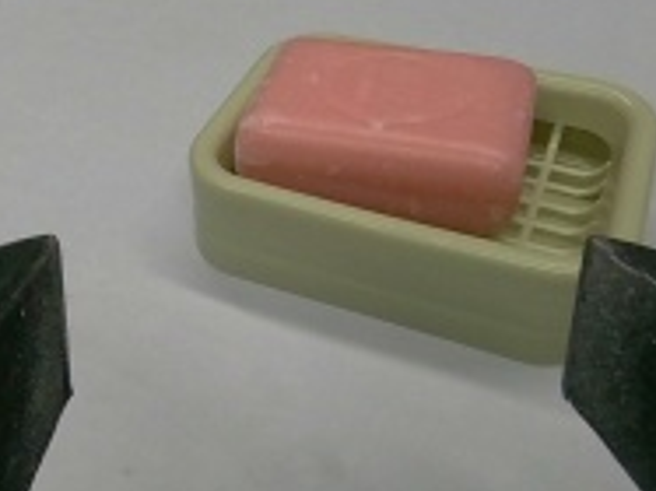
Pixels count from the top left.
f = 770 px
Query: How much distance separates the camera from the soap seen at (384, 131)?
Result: about 20.1 centimetres
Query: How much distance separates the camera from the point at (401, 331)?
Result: about 21.2 centimetres
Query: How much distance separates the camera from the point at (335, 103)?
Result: about 20.9 centimetres
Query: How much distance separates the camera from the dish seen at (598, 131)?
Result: about 23.6 centimetres
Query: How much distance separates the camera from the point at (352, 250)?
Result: about 20.1 centimetres
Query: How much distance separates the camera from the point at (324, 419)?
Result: about 19.3 centimetres
